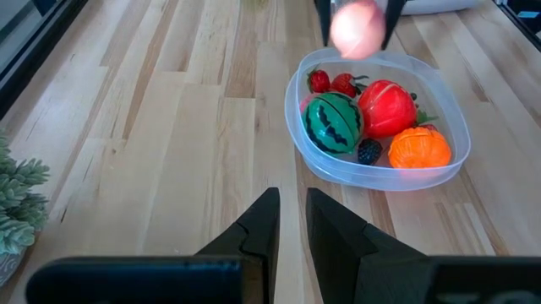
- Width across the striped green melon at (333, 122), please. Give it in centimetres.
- 4.9 cm.
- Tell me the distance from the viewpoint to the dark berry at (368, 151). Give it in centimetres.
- 26.4 cm.
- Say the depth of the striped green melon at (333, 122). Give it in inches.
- 9.2 in.
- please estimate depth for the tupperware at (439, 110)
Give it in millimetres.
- 339 mm.
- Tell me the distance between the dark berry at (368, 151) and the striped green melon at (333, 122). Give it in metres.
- 0.056 m.
